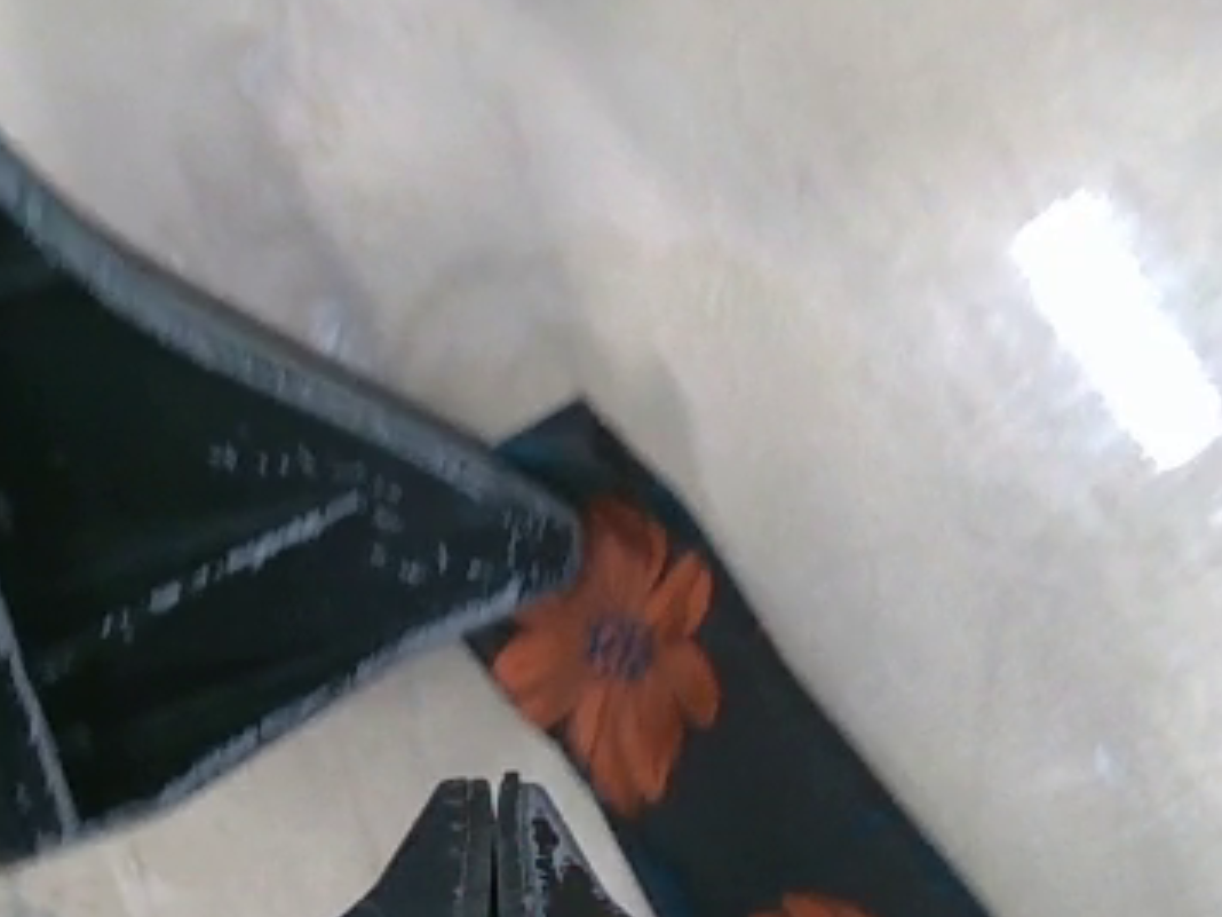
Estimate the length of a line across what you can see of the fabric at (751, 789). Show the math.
Real size: about 3.6 cm
Opposite edges: (638, 876), (832, 728)
Size in pixels = sqrt((832 - 638)^2 + (876 - 728)^2) = 244 px
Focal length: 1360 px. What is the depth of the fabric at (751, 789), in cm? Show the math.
Depth = focal length * real size / size in pixels = 1360 * 3.6 / 244 = 20.1 cm
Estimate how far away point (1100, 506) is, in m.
0.179
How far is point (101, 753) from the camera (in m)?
0.153
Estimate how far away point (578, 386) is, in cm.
21.2
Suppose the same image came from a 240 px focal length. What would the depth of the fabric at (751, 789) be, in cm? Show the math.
Depth = focal length * real size / size in pixels = 240 * 3.6 / 244 = 3.5 cm
